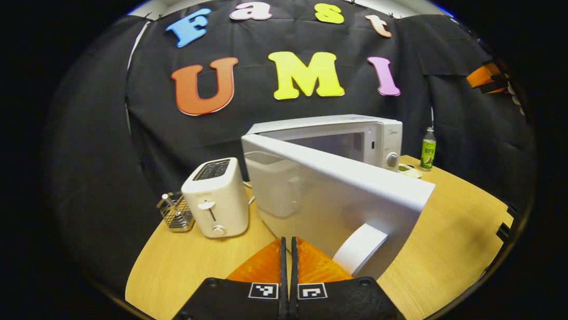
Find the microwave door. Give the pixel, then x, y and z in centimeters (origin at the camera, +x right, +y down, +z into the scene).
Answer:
(337, 197), at (4.4, 3.5, 13.0)

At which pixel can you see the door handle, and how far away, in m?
(359, 248), 0.091 m

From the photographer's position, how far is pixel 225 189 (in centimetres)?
31.3

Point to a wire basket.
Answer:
[174,213]

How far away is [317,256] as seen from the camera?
99 millimetres

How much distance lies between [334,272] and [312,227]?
9.6cm

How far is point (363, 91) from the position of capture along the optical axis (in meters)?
0.711

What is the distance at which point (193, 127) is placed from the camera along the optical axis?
61.7 cm

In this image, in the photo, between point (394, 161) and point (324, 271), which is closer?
point (324, 271)

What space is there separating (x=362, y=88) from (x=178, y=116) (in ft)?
2.870

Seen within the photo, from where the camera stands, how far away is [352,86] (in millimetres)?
704

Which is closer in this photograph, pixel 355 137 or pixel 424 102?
pixel 355 137

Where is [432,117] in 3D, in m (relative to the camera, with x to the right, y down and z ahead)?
(0.925, -0.324, 0.709)

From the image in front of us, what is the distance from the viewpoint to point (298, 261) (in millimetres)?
95

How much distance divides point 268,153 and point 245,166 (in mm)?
488

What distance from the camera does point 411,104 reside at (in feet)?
2.389

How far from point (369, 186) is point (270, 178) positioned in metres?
0.163

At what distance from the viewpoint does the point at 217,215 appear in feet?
1.039

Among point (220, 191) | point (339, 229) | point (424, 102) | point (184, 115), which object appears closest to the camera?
point (339, 229)

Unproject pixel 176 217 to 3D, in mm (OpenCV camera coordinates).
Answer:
(-299, 171, 364)
